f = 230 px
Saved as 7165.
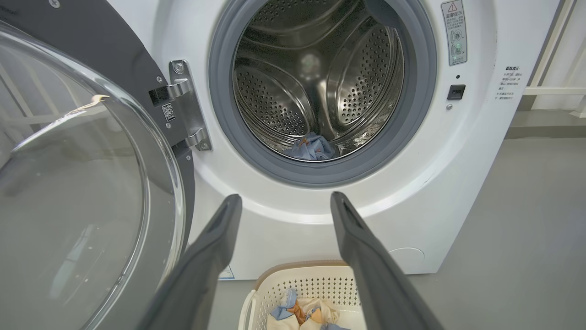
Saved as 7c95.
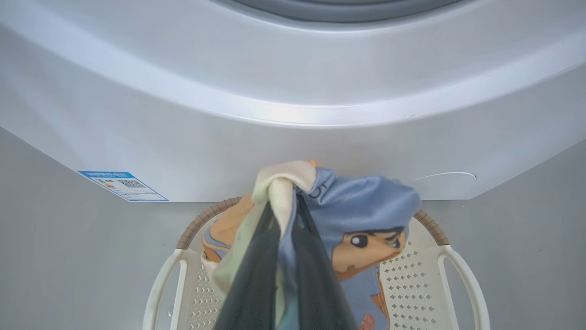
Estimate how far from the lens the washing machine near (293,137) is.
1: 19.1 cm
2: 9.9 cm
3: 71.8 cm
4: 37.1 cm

1

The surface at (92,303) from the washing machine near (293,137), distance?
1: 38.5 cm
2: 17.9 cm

1

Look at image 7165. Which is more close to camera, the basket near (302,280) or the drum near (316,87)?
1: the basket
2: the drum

1

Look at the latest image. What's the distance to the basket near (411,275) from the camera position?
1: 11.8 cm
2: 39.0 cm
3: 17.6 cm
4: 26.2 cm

4

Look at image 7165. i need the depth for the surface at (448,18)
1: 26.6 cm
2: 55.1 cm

1

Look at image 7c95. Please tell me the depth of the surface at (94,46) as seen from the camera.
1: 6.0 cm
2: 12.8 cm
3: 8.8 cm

2

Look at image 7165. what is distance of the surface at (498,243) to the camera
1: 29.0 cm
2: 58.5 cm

2

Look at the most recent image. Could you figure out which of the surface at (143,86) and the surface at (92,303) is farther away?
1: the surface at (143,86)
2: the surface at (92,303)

2

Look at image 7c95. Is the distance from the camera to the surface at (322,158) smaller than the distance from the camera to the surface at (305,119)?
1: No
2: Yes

1

